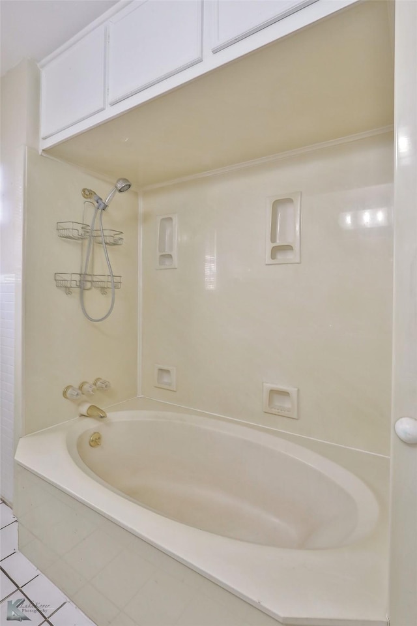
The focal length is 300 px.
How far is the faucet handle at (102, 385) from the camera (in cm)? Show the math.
Edge pixels: (92, 385), (110, 385)
Physical size ≈ 11.0 cm
Size in the image = 110 − 92 = 18 px
Depth = focal length × physical size ÷ size in the image = 300 × 11.0 ÷ 18 = 183.3 cm
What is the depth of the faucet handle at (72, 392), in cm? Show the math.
Edge pixels: (62, 394), (82, 394)
Physical size ≈ 11.2 cm
Size in the image = 82 − 62 = 20 px
Depth = focal length × physical size ÷ size in the image = 300 × 11.2 ÷ 20 = 168.0 cm
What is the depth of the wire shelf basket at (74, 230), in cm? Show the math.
Edge pixels: (56, 228), (89, 233)
Physical size ≈ 19.1 cm
Size in the image = √((89 − 56)² + (233 − 228)²) = 33 px
Depth = focal length × physical size ÷ size in the image = 300 × 19.1 ÷ 33 = 173.6 cm
